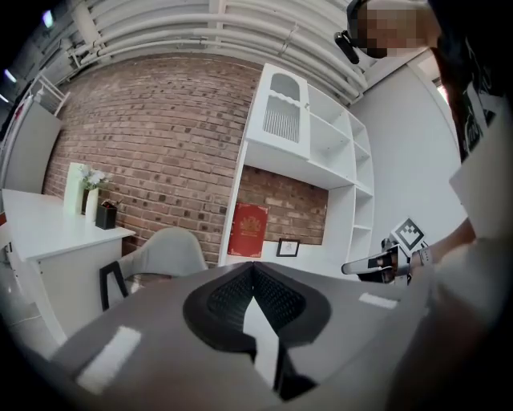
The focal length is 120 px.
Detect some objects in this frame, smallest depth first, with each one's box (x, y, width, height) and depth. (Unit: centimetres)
- white shelf cabinet: [220, 64, 154, 211], 51.1 cm
- white chair: [99, 227, 109, 84], 56.9 cm
- red book: [228, 203, 41, 55], 62.0 cm
- white desk: [224, 241, 135, 40], 77.5 cm

